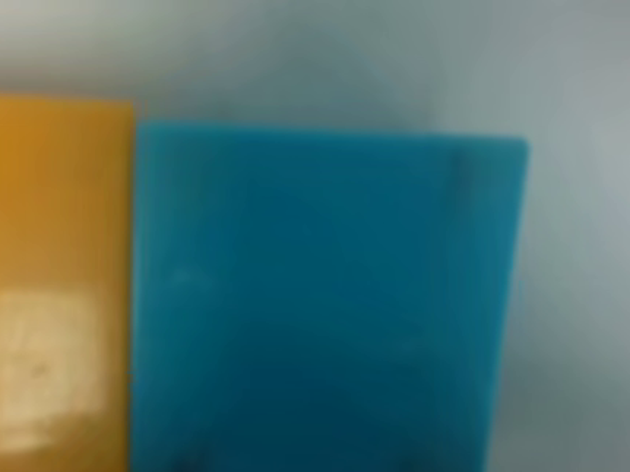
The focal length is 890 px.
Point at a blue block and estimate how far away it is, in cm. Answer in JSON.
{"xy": [320, 271], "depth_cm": 9.7}
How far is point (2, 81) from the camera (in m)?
0.124
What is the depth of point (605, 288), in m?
0.134
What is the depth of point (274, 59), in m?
0.125
